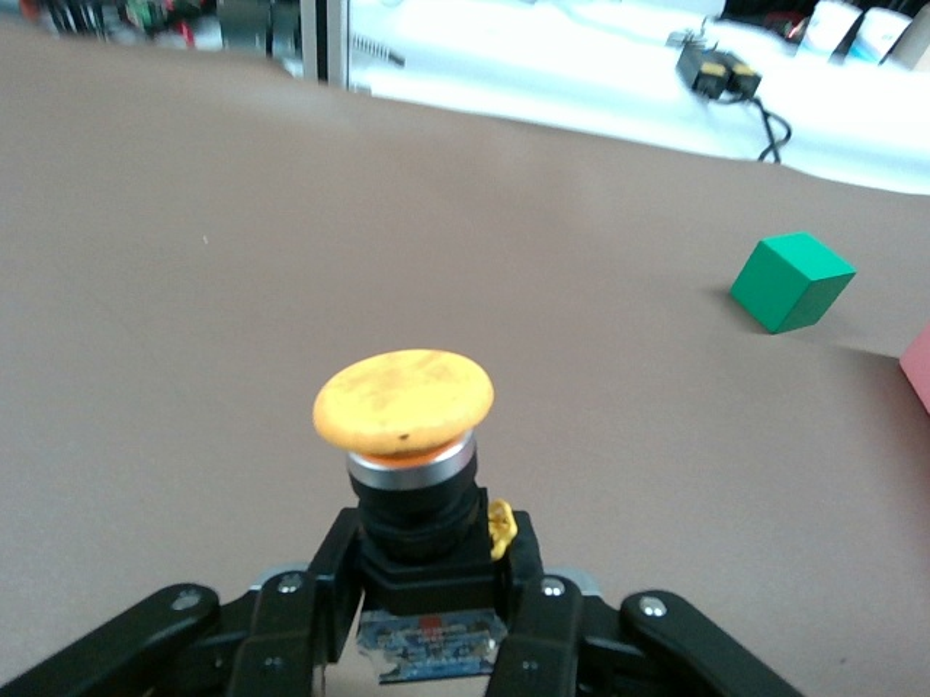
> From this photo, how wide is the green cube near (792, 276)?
6.7 centimeters.
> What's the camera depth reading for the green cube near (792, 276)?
37.6 centimeters.
